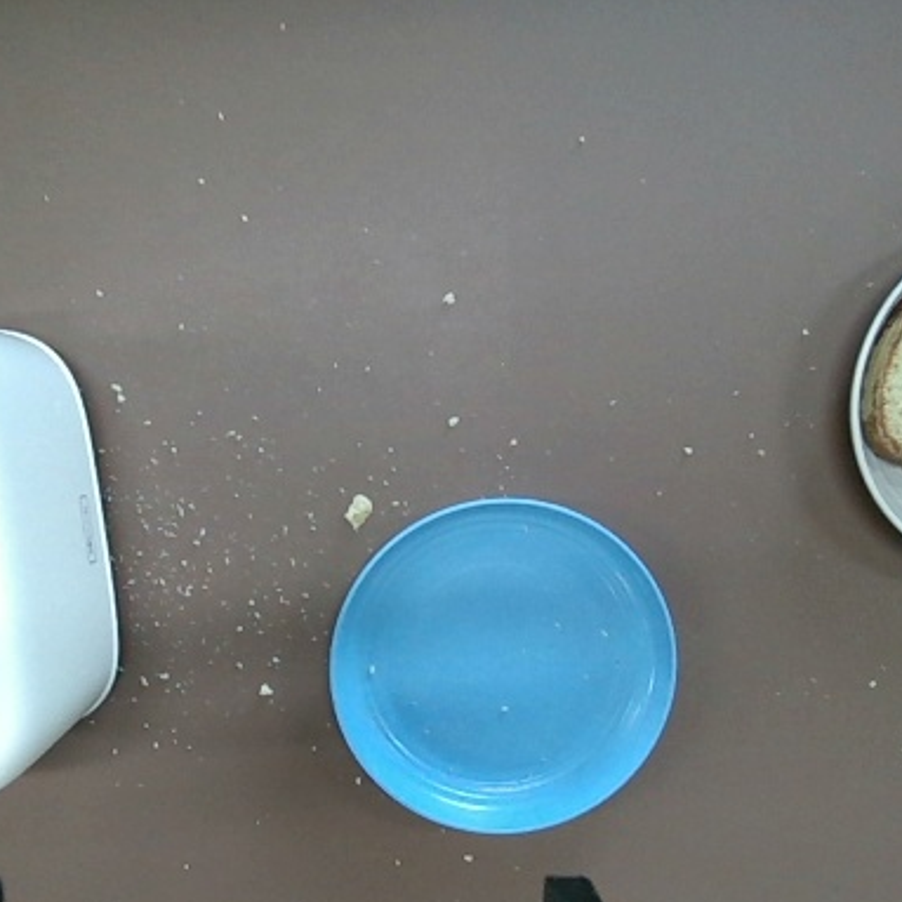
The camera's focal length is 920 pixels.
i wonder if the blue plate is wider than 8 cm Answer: yes
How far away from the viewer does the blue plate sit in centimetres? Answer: 54.4
